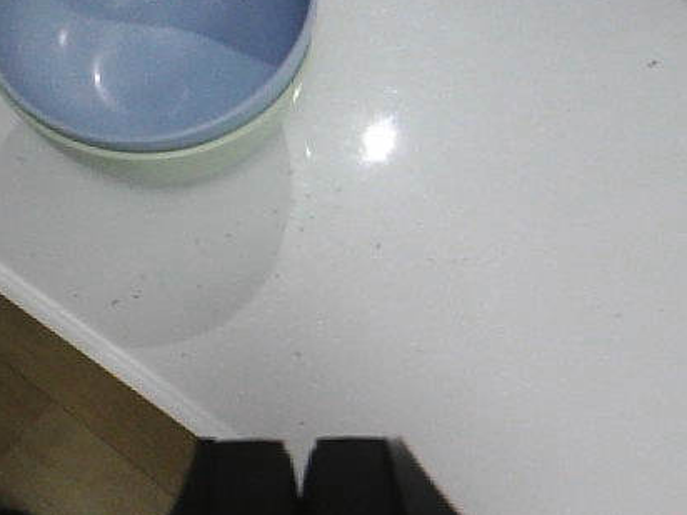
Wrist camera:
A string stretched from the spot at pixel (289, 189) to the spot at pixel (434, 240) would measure 6.9 cm.
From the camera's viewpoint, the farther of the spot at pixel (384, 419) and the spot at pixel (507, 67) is the spot at pixel (507, 67).
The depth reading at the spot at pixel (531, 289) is 36.0 cm.
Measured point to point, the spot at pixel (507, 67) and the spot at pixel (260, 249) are 15.3 cm apart.
